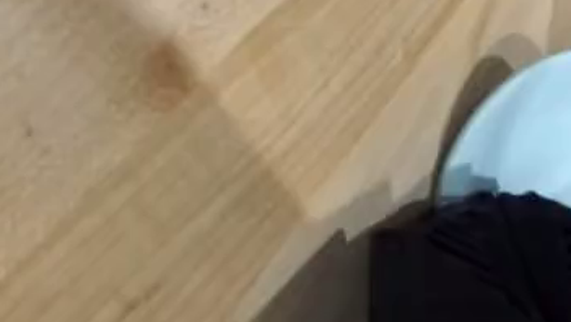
Distance of pixel [275, 192] from camera < 0.07 m? True or false? Answer: False
depth of pixel [85, 321] Answer: 0.108 m
Where along the depth axis is pixel [116, 285], counting from the camera? Answer: 0.111 m
Depth to pixel [179, 204], please. Answer: 0.117 m
At what distance from the camera does pixel [147, 257] appear? Answer: 0.114 m
What depth does the camera see pixel [464, 228] at? Answer: 0.165 m
How far are pixel [179, 204] and pixel [147, 257] from each other? Answer: 0.012 m
I need to know if pixel [78, 56] is closer than 0.04 m to the camera. True or false? Answer: False
